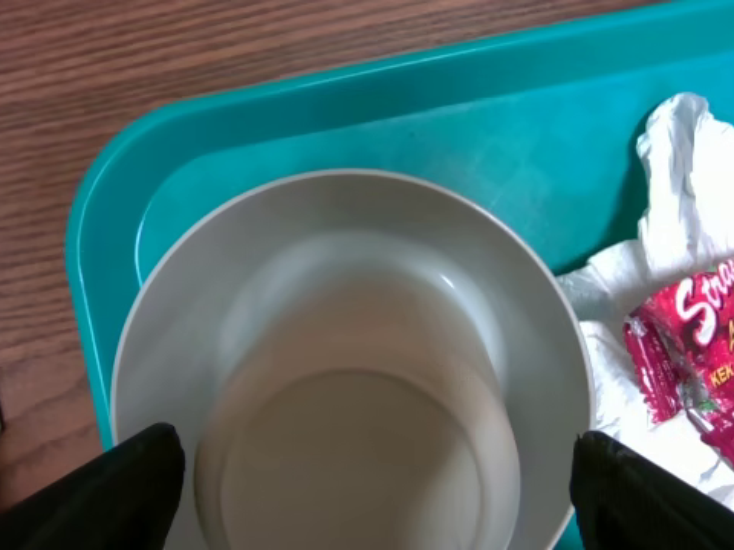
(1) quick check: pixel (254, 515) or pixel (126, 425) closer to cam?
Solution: pixel (254, 515)
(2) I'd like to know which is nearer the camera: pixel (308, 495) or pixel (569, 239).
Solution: pixel (308, 495)
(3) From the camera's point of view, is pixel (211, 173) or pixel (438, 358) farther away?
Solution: pixel (211, 173)
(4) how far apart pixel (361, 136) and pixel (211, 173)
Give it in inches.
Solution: 2.1 inches
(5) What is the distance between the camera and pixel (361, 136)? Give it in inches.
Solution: 6.6 inches
